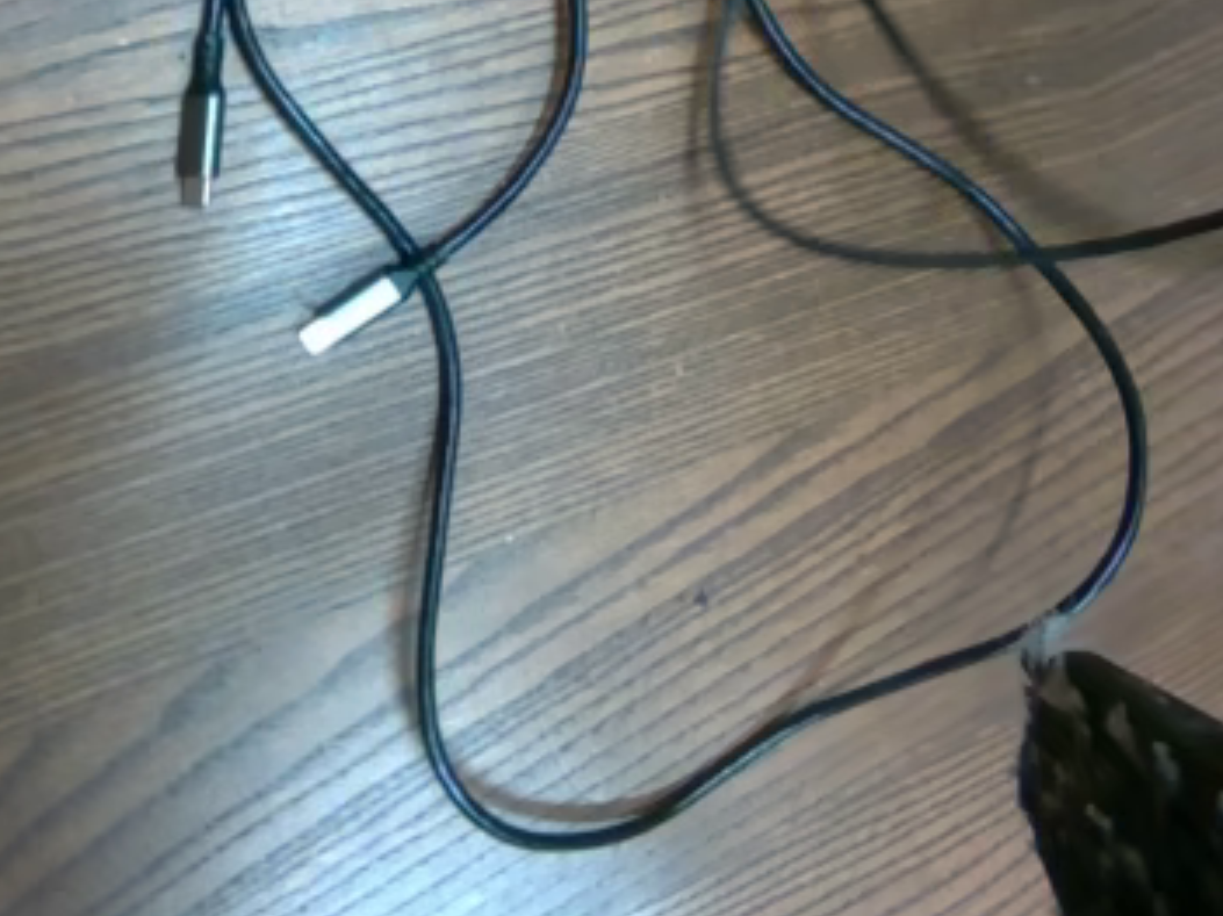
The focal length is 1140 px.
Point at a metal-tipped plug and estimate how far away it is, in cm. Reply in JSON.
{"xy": [364, 304], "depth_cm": 29.7}
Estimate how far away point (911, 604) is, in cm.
35.6
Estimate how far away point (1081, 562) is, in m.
0.374
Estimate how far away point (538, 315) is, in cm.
31.8
